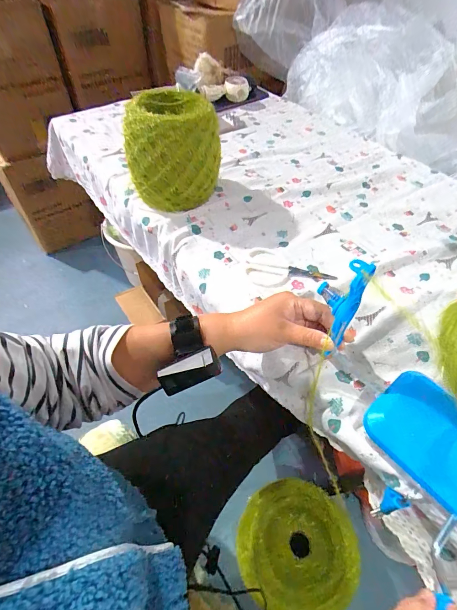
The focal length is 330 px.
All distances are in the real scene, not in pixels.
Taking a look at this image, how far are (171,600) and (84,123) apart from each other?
1.003m

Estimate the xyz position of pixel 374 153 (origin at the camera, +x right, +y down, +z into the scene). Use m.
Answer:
(0.342, -0.355, 0.776)

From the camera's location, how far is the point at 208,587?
1.700 feet

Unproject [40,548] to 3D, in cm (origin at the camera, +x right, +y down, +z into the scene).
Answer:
(-11.8, 15.4, 20.8)

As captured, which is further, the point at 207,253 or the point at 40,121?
the point at 40,121

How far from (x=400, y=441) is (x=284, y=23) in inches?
43.75

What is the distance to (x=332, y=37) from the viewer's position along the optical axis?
0.898 metres

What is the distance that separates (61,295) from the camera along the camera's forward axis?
5.889ft

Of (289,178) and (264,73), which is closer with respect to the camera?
(289,178)

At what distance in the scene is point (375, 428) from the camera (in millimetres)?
335

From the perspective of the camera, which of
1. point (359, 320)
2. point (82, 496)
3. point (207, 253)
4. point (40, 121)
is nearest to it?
point (82, 496)

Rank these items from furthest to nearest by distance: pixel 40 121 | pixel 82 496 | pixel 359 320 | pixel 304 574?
pixel 40 121
pixel 304 574
pixel 359 320
pixel 82 496

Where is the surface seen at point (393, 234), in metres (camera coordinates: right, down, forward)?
(0.295, -0.126, 0.592)

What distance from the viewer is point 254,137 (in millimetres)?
822

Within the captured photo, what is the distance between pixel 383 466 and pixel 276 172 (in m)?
0.583

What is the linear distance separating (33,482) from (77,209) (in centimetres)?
178.3

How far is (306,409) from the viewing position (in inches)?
17.44

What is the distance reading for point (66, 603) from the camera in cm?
19.5

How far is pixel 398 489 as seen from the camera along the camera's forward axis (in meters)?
0.344

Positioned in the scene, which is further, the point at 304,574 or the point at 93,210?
the point at 93,210

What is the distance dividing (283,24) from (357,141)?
0.435 metres

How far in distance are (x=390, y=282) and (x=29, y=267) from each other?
191.0 centimetres

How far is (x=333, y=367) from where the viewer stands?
1.346 feet
